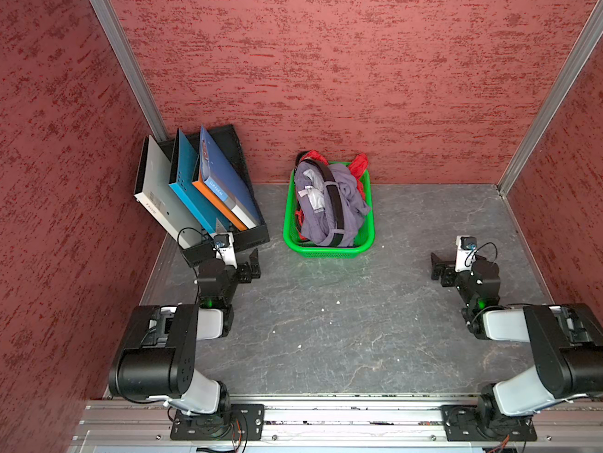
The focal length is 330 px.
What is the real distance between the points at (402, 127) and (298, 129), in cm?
33.7
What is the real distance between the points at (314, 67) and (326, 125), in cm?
18.9
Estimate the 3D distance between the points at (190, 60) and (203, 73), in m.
0.04
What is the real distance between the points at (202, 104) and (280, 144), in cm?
26.5
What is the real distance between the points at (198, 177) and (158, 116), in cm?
34.7
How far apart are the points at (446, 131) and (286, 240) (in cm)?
62.9
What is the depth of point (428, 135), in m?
1.10
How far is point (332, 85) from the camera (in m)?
0.96
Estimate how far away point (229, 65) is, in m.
0.92
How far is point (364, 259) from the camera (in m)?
1.04
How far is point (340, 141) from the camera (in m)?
1.12
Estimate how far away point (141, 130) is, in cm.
99.6
